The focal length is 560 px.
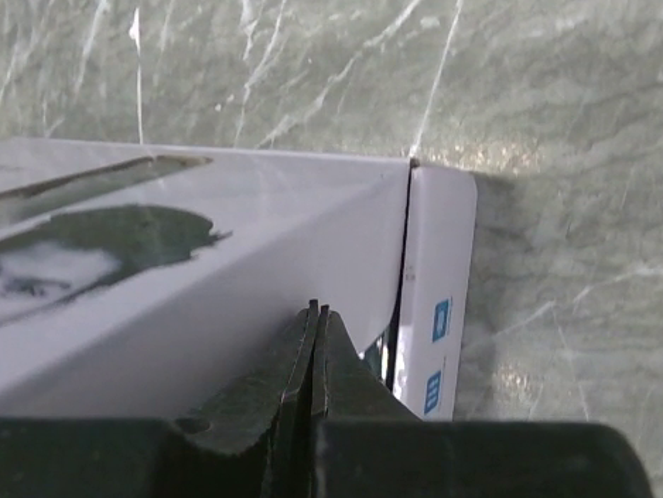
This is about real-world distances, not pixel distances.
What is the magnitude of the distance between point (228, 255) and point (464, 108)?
14.8cm

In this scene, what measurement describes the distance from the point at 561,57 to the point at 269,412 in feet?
0.65

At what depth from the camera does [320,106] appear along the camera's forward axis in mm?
283

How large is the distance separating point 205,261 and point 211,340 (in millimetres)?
20

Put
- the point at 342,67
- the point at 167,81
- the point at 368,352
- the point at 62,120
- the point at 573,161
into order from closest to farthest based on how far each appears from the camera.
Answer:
the point at 368,352, the point at 573,161, the point at 342,67, the point at 167,81, the point at 62,120

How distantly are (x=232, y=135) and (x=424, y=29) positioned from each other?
12.3 cm

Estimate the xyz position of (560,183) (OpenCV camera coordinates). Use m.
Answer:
(0.092, -0.026, 0.223)

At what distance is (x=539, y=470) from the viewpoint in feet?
0.10

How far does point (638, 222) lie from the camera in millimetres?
208

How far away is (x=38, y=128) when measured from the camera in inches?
16.58

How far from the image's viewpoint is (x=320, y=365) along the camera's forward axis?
103mm

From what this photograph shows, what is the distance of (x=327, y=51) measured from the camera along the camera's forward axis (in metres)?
0.28

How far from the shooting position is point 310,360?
10.8cm

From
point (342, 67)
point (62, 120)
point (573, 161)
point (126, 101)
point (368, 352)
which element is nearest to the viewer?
point (368, 352)

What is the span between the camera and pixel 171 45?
13.32 inches

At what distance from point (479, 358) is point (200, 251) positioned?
0.15 meters

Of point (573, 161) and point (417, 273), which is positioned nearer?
point (417, 273)

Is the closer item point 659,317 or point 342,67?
point 659,317

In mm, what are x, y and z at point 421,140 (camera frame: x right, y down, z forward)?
(41, -49, 254)

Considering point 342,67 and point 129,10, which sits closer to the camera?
point 342,67

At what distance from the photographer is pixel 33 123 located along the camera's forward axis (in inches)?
16.71

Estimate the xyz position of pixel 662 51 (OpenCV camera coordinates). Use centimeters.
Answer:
(12.1, -7.2, 20.1)

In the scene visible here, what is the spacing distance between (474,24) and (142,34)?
0.22 metres
